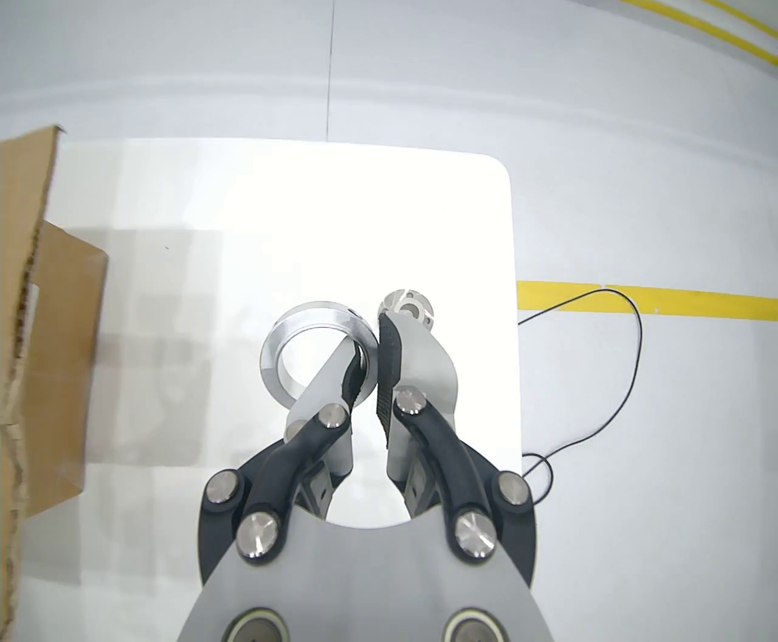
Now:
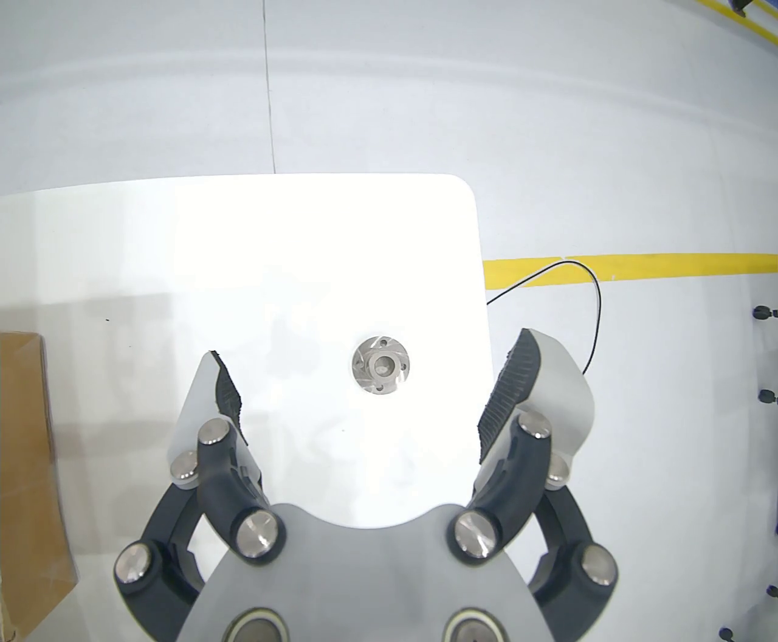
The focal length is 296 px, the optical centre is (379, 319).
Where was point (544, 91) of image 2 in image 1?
[587, 125]
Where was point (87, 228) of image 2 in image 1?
[163, 172]
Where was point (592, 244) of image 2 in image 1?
[634, 275]
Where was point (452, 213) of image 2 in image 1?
[485, 190]
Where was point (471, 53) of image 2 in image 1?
[516, 88]
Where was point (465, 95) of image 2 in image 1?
[508, 125]
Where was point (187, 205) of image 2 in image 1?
[249, 161]
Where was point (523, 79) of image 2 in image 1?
[566, 113]
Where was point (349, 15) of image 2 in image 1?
[405, 51]
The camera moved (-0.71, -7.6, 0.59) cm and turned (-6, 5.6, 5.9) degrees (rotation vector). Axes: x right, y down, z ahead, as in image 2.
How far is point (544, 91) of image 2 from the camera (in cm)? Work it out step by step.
Match in image 1: (587, 125)
Lens distortion: too large to triangulate
Estimated depth ≈ 105.6 cm
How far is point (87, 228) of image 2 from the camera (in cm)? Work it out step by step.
Match in image 1: (163, 172)
Lens distortion: too large to triangulate
Estimated depth ≈ 24.9 cm
